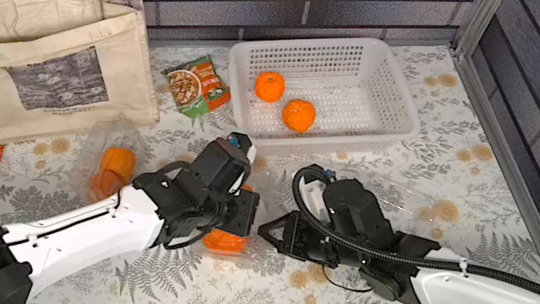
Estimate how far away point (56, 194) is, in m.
0.982
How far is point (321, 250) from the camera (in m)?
0.731
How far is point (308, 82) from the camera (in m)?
1.144
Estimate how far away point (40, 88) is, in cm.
96.6
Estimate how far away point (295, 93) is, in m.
1.135
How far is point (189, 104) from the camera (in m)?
1.115
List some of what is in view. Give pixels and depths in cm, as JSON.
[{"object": "green red snack packet", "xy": [197, 89], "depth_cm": 113.9}, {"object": "cream Monet canvas tote bag", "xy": [50, 56], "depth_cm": 87.5}]
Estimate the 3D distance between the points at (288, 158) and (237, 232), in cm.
32.7
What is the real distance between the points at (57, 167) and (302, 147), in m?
0.512
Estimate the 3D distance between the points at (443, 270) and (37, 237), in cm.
45.2
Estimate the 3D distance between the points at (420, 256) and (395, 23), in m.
0.757
